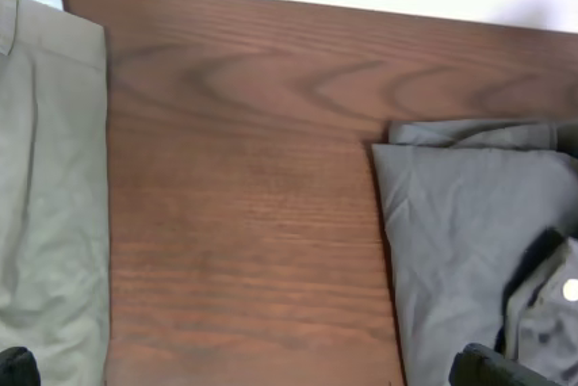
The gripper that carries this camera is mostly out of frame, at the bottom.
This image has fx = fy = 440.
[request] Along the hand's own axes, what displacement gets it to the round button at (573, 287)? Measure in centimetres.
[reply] right 27.2, down 14.4 and forward 23.1
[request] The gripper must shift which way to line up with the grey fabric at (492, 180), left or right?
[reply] right
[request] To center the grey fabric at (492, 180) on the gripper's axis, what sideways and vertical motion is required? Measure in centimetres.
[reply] right 23.4 and down 8.5
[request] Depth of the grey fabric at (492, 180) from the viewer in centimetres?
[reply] 42.1
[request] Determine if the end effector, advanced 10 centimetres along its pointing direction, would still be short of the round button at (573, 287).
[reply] yes
